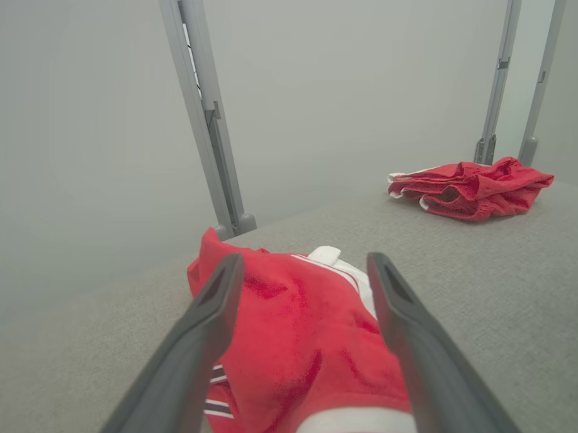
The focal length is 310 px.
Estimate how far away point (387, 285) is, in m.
0.089
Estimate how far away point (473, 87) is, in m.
0.984
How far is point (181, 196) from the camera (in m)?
0.645
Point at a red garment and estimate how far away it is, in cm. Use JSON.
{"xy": [468, 185], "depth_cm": 36.2}
